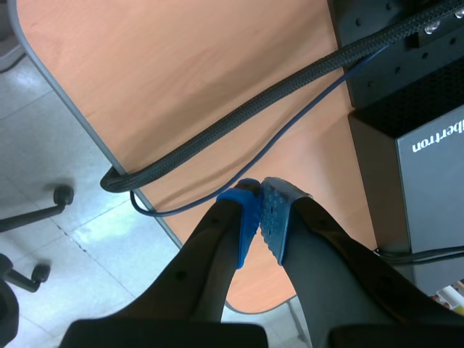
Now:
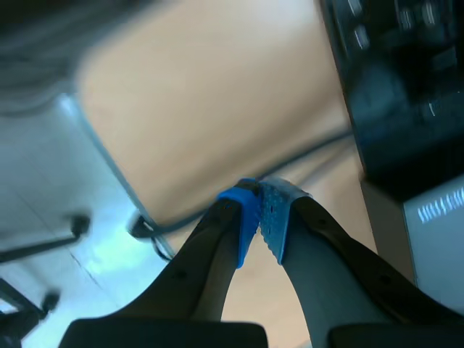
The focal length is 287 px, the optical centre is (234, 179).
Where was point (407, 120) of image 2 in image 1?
[400, 45]
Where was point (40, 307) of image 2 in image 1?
[31, 279]
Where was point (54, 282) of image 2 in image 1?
[42, 253]
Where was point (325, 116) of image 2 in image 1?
[310, 42]
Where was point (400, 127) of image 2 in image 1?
[393, 53]
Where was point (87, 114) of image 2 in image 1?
[31, 43]
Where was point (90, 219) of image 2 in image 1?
[73, 188]
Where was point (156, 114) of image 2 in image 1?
[116, 42]
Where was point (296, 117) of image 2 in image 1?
[277, 44]
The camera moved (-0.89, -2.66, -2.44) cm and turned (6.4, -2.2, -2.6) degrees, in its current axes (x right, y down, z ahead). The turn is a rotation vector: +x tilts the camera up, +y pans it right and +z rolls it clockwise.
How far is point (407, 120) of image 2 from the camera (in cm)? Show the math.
In image 1: (400, 45)
Lens distortion: small
With the camera's turn undone = (400, 45) rotated by (-6.4, 2.2, 2.6) degrees = (413, 87)
Disparity in y = 87 - 120 = -33 px
Pixels from centre = 87 - 179 = -92 px
Depth = (focal length * move down - pixels from centre * move ahead) / disparity = (287 * (-2.66) - (-92) * (-2.44)) / (-33) = (-763.42 - 224.48) / (-33) = -987.9 / (-33) = 29.9 cm
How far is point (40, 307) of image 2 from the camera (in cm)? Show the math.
In image 1: (31, 279)
Lens distortion: small
With the camera's turn undone = (31, 279) rotated by (-6.4, 2.2, 2.6) degrees = (34, 304)
Disparity in x = 34 - 40 = -6 px, too small to triangulate
Estimated depth ~ 112.3 cm
